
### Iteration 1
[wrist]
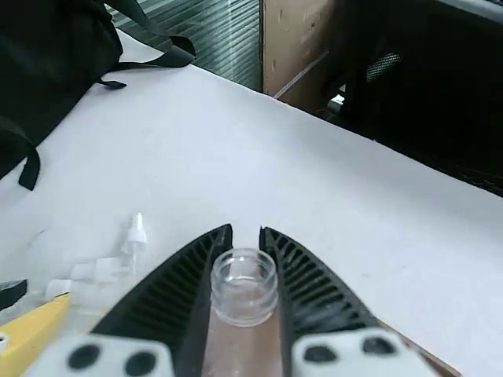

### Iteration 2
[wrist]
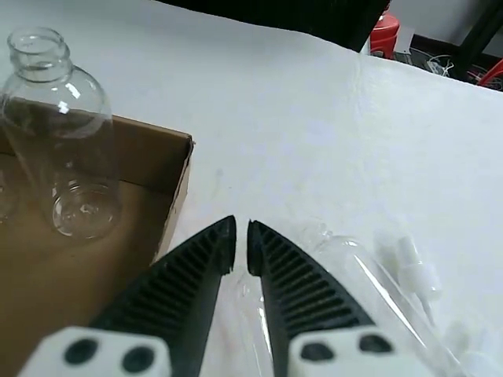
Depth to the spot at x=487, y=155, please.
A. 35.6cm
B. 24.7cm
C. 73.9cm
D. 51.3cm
A.
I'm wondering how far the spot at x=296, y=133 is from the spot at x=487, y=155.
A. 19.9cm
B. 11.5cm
A.
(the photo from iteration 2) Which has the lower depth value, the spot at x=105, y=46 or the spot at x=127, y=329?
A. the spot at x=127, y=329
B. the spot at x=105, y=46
A.
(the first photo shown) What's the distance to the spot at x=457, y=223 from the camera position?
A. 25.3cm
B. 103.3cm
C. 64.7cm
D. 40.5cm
D.
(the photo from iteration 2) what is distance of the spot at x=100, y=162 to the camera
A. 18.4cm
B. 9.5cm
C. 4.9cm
A.
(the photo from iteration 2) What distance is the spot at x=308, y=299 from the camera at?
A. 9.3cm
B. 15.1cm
A.
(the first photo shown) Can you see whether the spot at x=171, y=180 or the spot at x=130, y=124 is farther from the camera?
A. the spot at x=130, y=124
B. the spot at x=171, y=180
A.
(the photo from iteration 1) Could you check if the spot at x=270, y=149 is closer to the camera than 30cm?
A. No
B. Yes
A.
